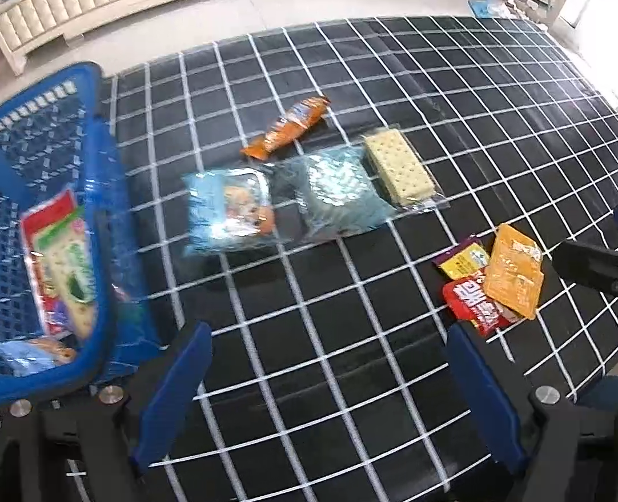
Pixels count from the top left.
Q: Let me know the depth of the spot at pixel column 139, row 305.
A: 23 cm or so.
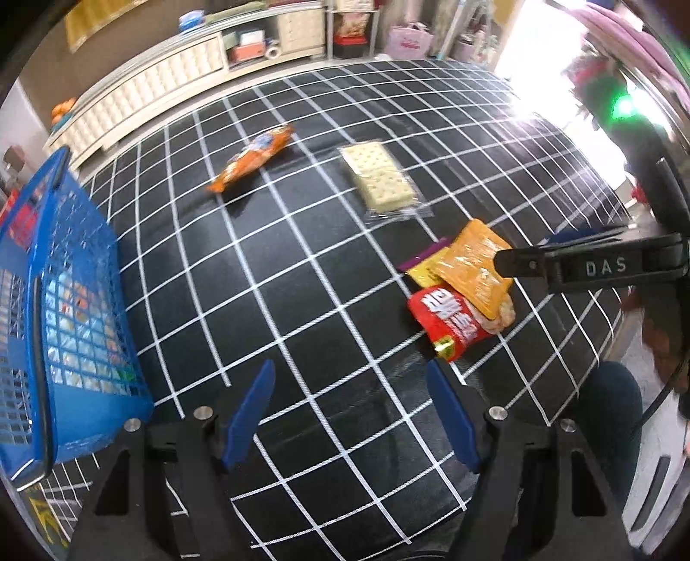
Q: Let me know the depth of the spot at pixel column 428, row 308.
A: 17 cm or so.
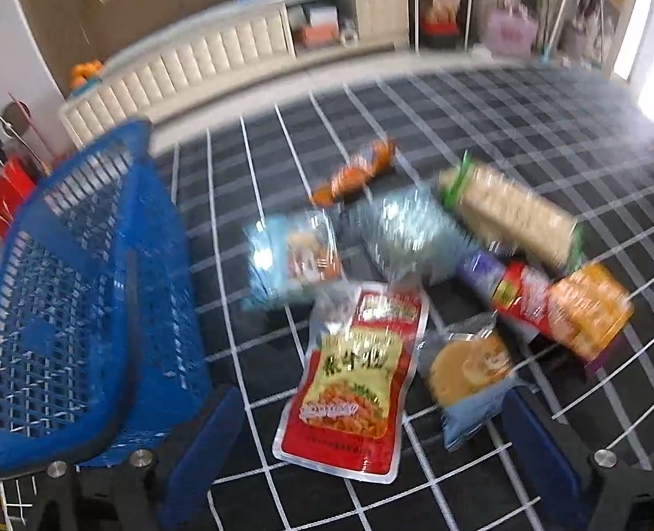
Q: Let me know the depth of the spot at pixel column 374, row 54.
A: 135 cm or so.
